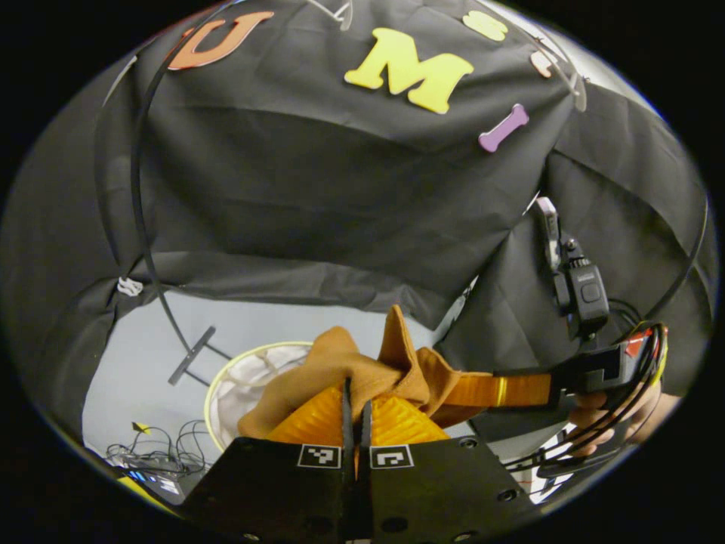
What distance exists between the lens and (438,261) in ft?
3.27

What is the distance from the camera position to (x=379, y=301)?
1146 mm

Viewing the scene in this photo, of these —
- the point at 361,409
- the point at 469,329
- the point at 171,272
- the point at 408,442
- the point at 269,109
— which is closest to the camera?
the point at 408,442

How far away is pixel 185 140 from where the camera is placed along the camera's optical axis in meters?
0.42

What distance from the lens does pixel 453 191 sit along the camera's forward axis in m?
0.77

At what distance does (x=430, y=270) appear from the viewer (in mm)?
1039

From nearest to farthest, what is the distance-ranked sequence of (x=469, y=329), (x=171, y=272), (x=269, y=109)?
1. (x=269, y=109)
2. (x=171, y=272)
3. (x=469, y=329)

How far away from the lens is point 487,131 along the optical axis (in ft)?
1.94

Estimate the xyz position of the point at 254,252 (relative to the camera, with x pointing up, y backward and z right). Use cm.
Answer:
(8.0, -80.4, -38.8)

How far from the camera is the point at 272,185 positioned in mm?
622

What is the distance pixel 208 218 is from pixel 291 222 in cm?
28.0

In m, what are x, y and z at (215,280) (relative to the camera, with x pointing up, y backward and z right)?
(-0.038, -0.857, -0.598)

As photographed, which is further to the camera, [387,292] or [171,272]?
[387,292]

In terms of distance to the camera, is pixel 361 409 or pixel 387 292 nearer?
pixel 361 409

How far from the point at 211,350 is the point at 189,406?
26.6cm

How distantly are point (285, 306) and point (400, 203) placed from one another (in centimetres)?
67.3

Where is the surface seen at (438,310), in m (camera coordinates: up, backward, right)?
(-0.226, -1.212, 0.399)

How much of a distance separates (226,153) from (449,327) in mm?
1248

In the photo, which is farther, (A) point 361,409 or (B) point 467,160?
(B) point 467,160

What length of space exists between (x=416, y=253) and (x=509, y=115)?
72.4 centimetres

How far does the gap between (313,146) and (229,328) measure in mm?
782

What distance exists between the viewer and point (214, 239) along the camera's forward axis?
71.2cm

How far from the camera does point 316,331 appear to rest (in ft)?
3.21
